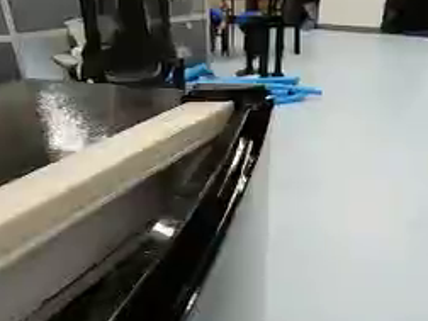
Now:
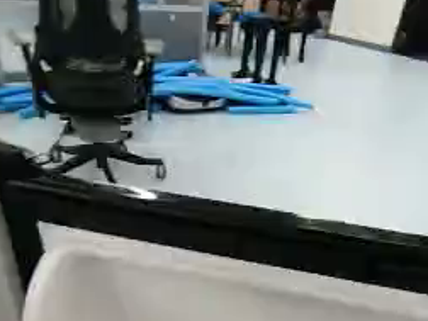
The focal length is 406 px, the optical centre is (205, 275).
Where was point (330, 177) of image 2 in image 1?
[353, 151]
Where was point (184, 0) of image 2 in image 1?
[187, 10]
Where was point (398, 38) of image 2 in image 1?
[386, 18]
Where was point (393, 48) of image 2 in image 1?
[382, 29]
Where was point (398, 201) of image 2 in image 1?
[421, 163]
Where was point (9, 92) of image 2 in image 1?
hidden
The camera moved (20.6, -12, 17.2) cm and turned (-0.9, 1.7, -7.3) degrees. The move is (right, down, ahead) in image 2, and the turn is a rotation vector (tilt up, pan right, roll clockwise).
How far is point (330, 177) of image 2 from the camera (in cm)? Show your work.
Match in image 1: (353, 151)
Lens distortion: small
Without the rotation = (353, 151) rotated by (0.9, -1.7, 7.3) degrees = (355, 164)
Shift in x = 355 - 330 = 25 px
Pixels from centre = 355 - 205 = 150 px
Depth = (focal length * move right - pixels from centre * move ahead) / shift = (406 * 20.6 - 150 * 17.2) / 25 = (8363.6 - 2580) / 25 = 5783.6 / 25 = 231.3 cm
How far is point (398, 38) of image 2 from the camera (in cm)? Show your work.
Match in image 1: (386, 18)
Lens distortion: small
Without the rotation = (386, 18) rotated by (0.9, -1.7, 7.3) degrees = (405, 37)
Shift in x = 405 - 398 = 7 px, too small to triangulate
Estimated depth ~ 603.0 cm
